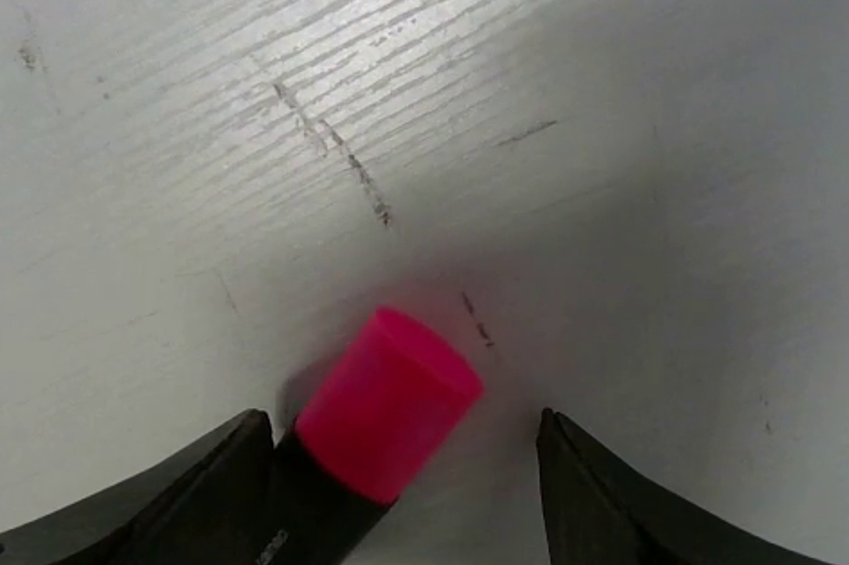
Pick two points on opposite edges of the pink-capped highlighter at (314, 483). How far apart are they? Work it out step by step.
Actual span ≈ 2.6 cm
Edges: (275, 451), (369, 527)
Apparent span = √((369 − 275)² + (527 − 451)²) = 121 px
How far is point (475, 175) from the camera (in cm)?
13.2
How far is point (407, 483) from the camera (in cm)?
14.8
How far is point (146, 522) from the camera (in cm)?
8.8
